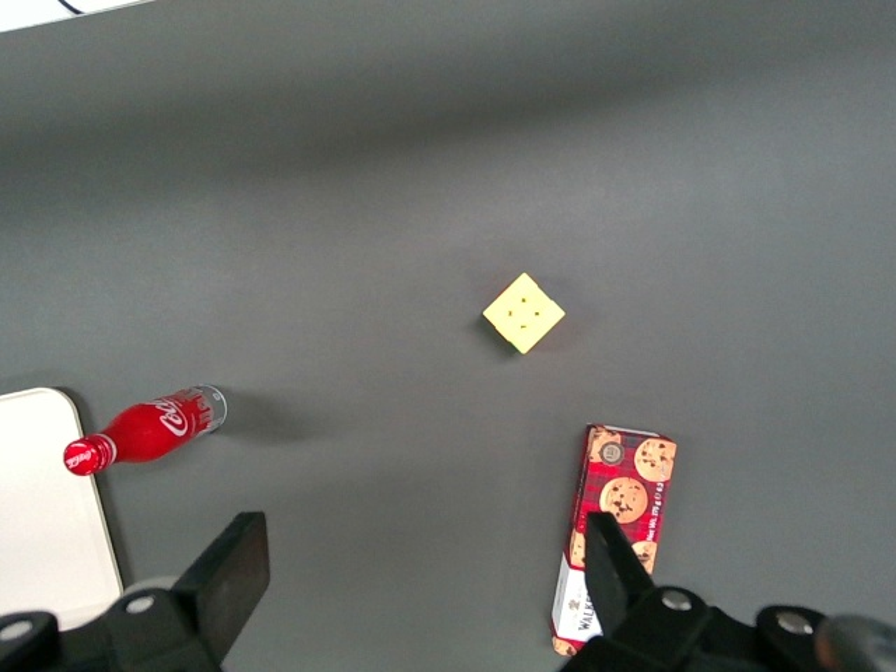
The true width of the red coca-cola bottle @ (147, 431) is 5.0 centimeters.
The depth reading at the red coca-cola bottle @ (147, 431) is 45.4 centimeters.
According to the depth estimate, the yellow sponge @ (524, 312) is 51.4 centimeters from the camera.
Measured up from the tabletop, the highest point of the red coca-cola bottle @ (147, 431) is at 18.5 centimeters.
